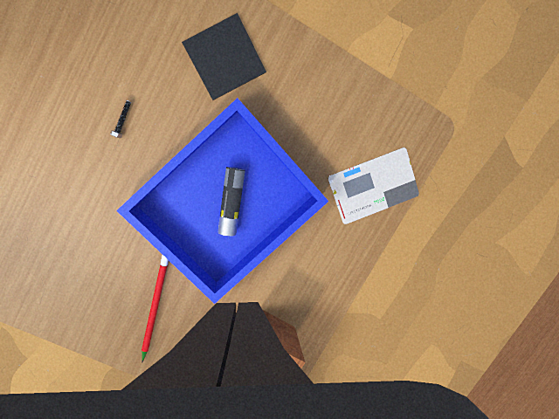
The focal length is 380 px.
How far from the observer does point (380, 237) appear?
15.87 inches

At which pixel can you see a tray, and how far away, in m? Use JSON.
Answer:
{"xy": [198, 202], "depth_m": 0.373}

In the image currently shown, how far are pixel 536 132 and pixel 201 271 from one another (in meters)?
0.378

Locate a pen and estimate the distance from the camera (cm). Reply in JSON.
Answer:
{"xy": [154, 306], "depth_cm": 38.4}

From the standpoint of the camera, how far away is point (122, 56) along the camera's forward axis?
1.127ft

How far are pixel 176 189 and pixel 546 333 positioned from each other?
1389 mm

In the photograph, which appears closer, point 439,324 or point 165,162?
point 165,162

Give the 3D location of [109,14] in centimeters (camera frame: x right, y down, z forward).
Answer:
(-15.1, -17.3, 33.6)

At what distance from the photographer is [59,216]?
0.364m

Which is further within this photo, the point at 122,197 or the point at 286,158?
the point at 122,197

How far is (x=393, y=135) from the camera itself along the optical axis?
1.258 feet

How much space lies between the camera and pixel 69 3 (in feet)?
1.086

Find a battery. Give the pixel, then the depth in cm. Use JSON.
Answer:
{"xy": [231, 201], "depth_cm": 35.7}

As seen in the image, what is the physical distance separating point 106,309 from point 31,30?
26.8cm

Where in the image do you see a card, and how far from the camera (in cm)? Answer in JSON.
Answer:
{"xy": [374, 185], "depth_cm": 39.0}

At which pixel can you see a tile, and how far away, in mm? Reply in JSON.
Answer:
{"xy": [224, 57], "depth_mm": 350}

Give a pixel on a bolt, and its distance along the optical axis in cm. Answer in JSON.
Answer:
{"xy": [120, 120], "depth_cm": 34.8}

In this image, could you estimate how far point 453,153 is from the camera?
1.294 feet

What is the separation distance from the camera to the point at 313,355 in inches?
16.58

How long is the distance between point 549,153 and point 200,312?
0.409 meters

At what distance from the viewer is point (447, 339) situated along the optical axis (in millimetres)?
436

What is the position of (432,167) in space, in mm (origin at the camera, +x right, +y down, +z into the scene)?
(160, -44, 394)
